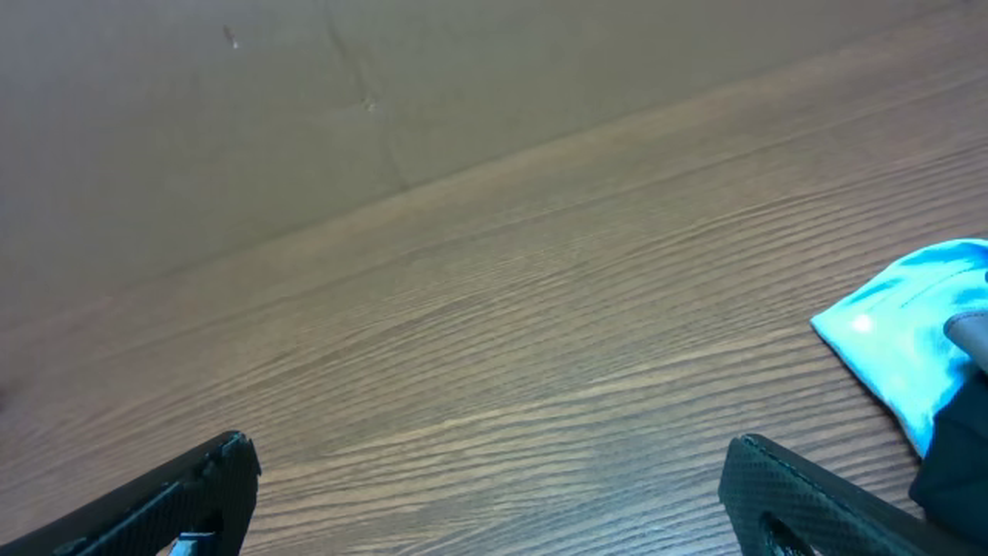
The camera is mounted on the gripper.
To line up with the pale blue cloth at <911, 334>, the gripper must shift right.
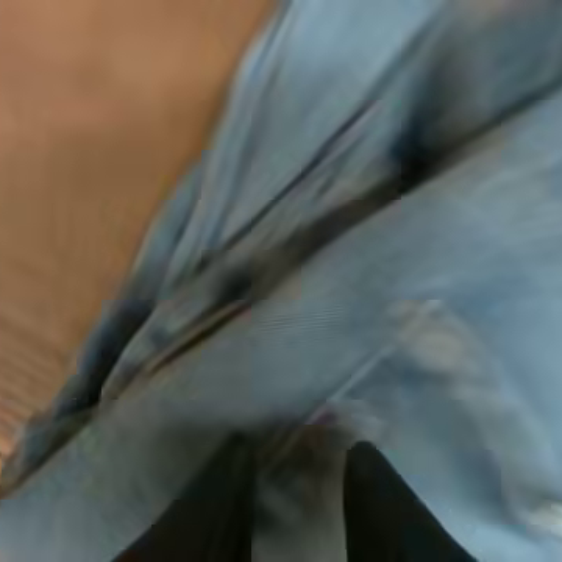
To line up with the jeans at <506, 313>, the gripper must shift right.
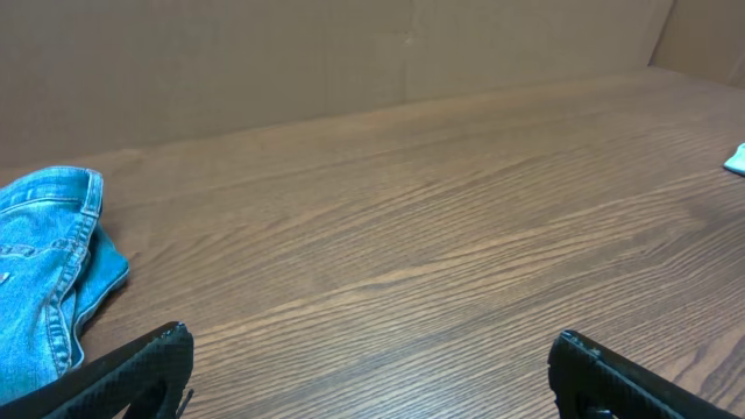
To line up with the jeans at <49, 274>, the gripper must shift left.
